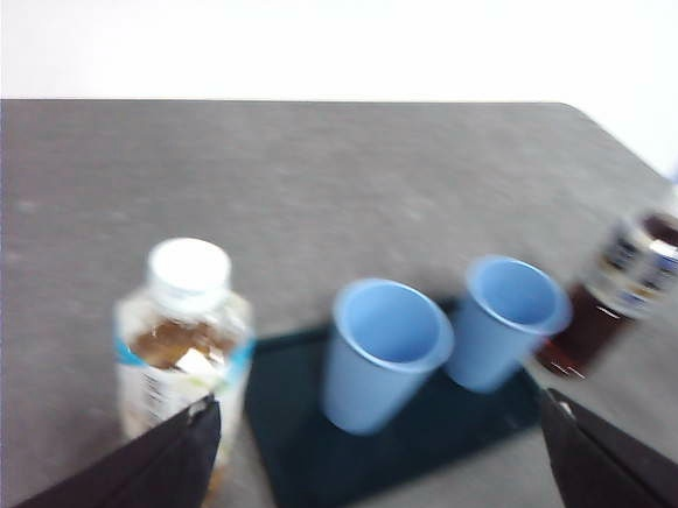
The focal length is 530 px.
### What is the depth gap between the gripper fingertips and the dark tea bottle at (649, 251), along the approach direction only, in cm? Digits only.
29.9

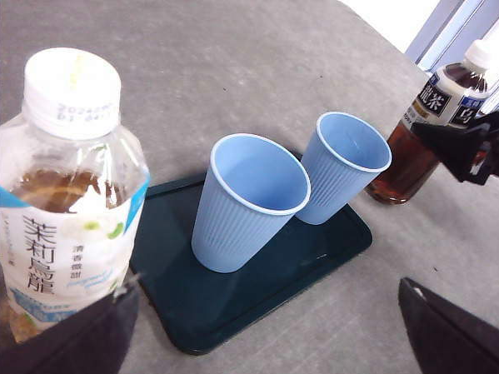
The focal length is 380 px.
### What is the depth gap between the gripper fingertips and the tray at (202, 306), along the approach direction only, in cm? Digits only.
16.3

